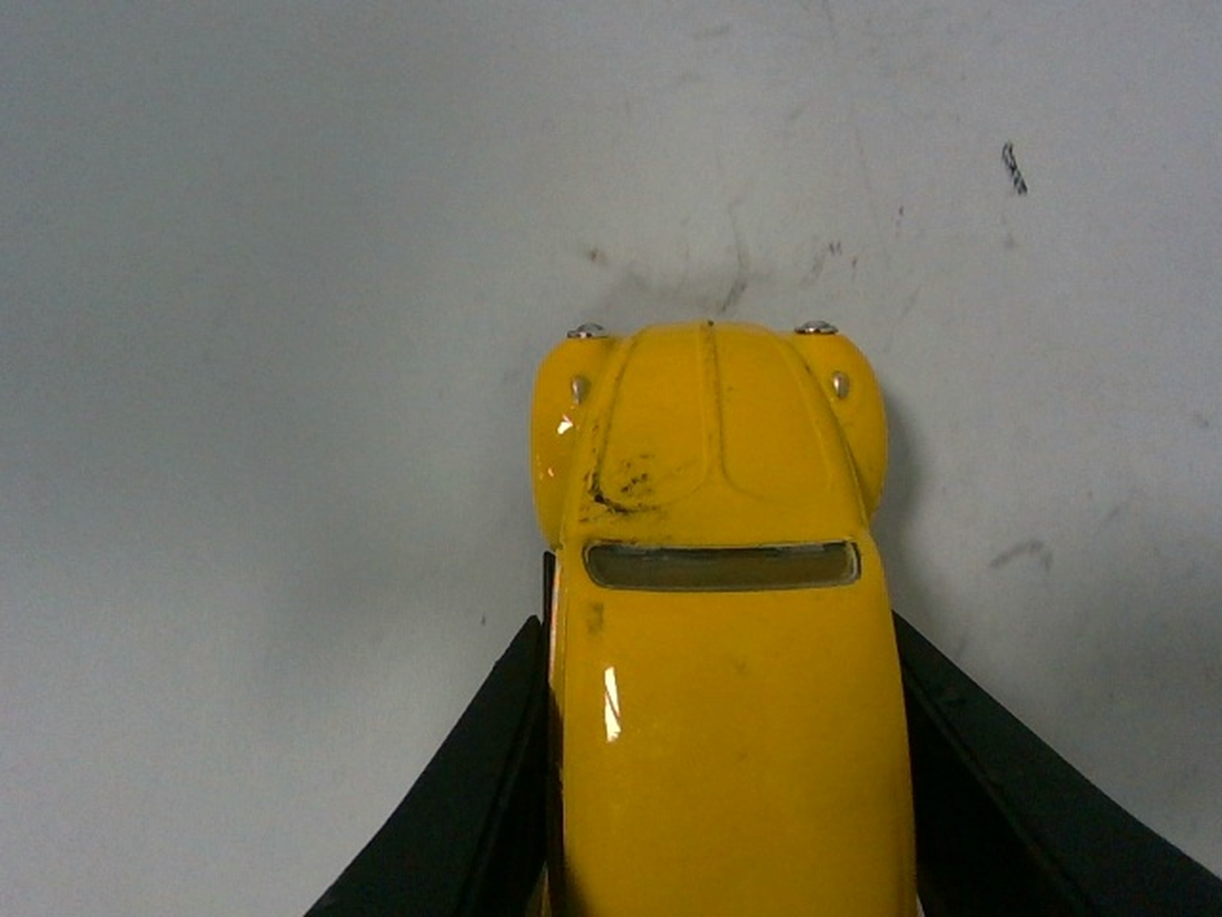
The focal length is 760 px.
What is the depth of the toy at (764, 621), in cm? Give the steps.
Real size ≈ 3.8 cm
Edges: (548, 636), (890, 613)
Size in the image = √((890 − 548)² + (636 − 613)²) = 343 px
Depth = focal length × real size ÷ size in the image = 760 × 3.8 ÷ 343 = 8.4 cm
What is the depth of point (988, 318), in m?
0.126
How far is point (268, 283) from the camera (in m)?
0.129
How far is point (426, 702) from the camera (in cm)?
11.3
